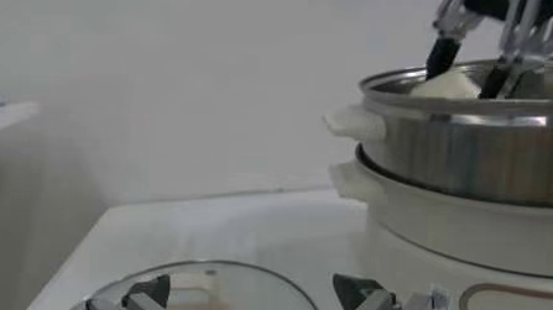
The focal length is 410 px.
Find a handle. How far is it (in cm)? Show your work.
Position in the image: (353, 121)
Opposite edges: (325, 123), (384, 123)
Span in pixels = 384 - 325 = 59 px
Real span ≈ 5.2 cm
Depth = focal length * real span / span in pixels = 410 * 5.2 / 59 = 36.1 cm
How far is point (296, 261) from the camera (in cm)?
52.3
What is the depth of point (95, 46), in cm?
66.8
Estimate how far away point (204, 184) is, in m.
0.749
